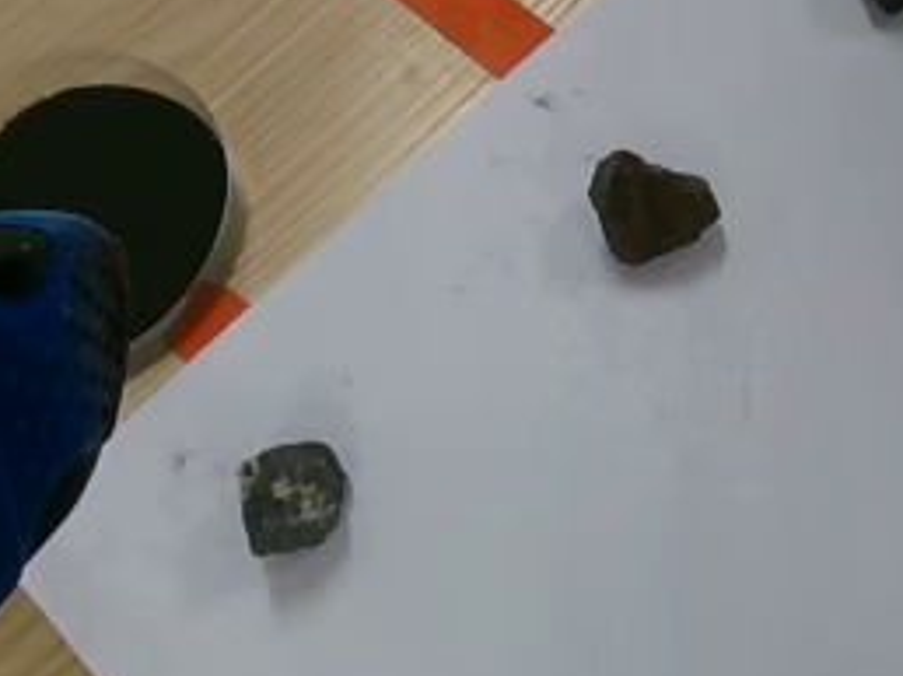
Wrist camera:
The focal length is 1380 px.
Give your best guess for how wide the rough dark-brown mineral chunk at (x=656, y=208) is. 0.9 inches.
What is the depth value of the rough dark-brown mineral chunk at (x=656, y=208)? 11.8 inches.
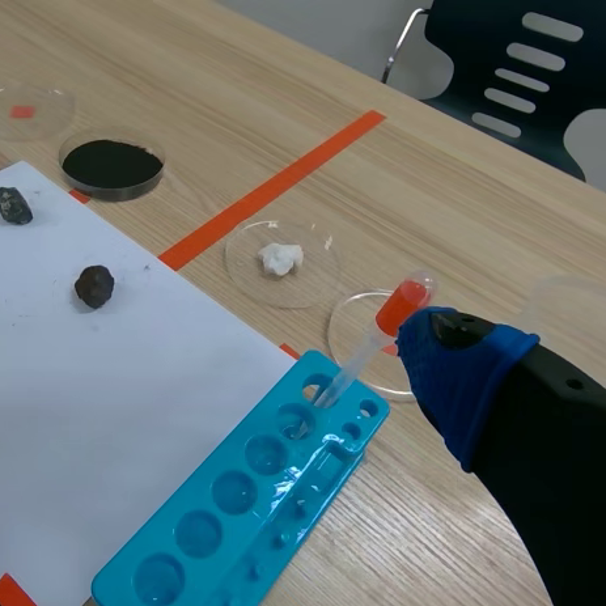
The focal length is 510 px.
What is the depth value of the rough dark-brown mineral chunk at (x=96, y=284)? 13.4 inches.
